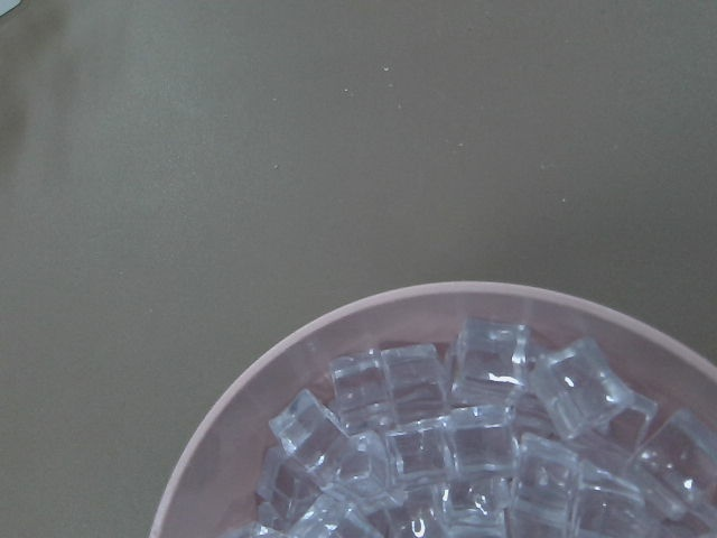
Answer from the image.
Q: Hey, how wide's the ice at <580, 392>?
1) 4cm 2) 2cm
A: 2
